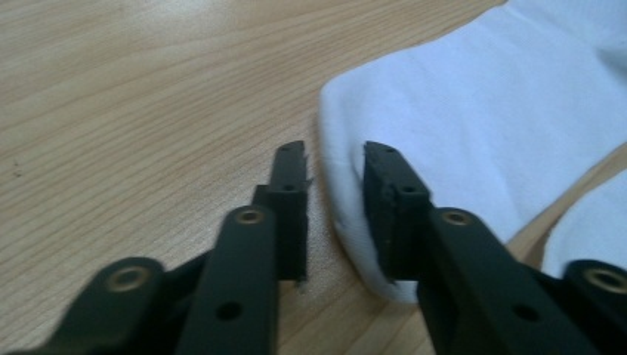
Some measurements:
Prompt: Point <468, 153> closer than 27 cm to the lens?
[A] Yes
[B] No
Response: A

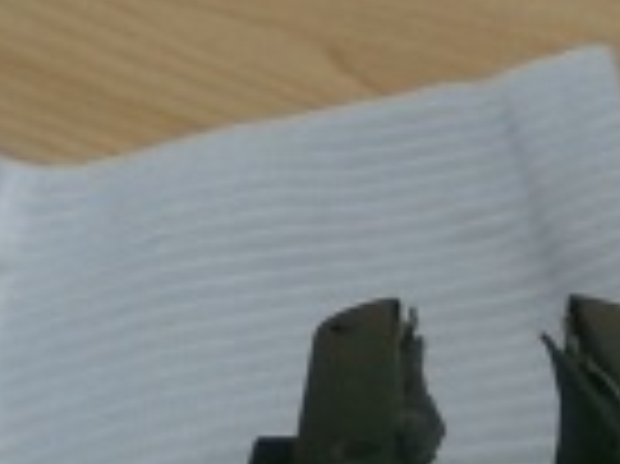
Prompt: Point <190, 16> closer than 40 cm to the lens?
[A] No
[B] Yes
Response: B

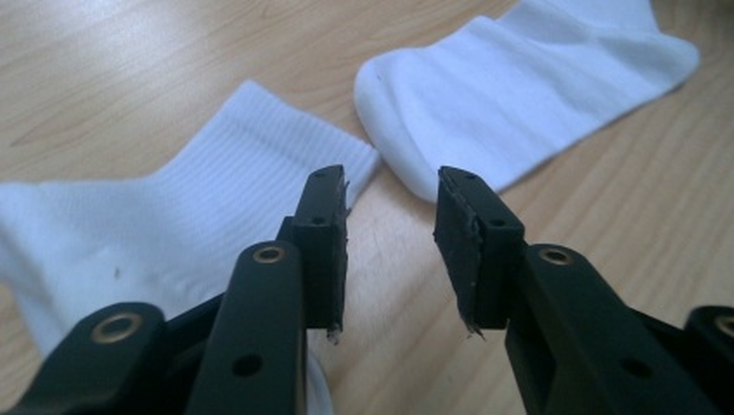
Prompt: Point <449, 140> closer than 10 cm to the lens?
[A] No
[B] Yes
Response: A

